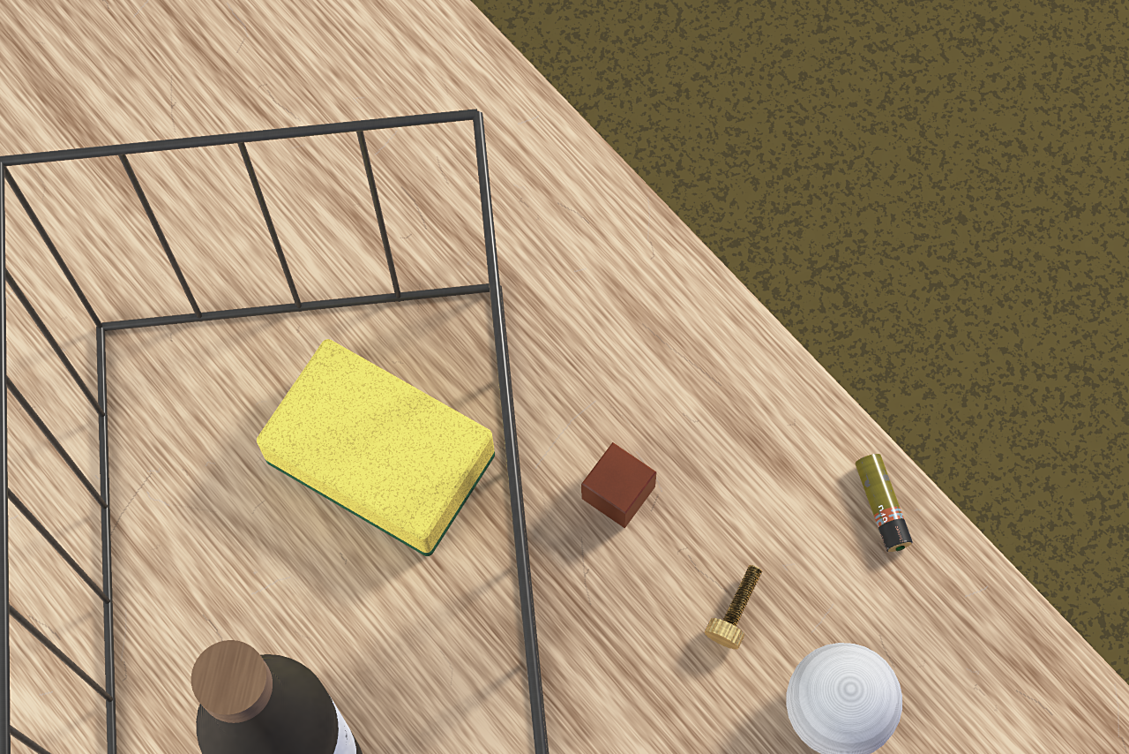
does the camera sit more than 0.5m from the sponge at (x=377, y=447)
yes

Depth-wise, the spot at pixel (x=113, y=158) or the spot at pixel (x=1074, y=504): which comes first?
the spot at pixel (x=113, y=158)

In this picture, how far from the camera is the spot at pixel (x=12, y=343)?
~1.115m

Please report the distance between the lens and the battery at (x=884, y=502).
~1.062m

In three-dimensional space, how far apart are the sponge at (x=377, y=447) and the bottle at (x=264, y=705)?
~0.248m

